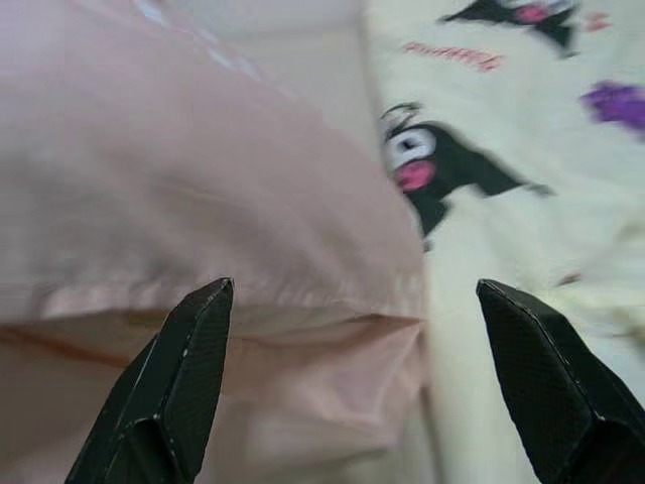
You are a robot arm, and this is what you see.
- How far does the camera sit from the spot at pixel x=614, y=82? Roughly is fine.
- 0.53 m
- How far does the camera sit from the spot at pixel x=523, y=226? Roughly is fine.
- 0.39 m
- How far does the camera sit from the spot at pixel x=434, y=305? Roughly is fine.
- 0.33 m
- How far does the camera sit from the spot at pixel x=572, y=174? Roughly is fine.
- 0.44 m
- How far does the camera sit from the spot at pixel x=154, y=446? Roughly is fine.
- 0.07 m
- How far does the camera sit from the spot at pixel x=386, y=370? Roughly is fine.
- 0.35 m
